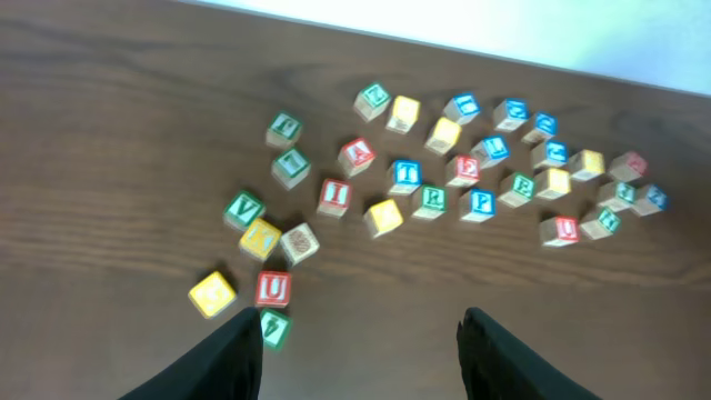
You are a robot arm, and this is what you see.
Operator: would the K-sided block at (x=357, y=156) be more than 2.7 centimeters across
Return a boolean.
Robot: True
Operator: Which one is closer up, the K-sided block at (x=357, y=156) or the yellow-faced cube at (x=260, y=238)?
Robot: Comparing how far the K-sided block at (x=357, y=156) and the yellow-faced cube at (x=260, y=238) are from the camera, the nearer is the yellow-faced cube.
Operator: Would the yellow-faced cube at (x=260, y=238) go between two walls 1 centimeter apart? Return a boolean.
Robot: False
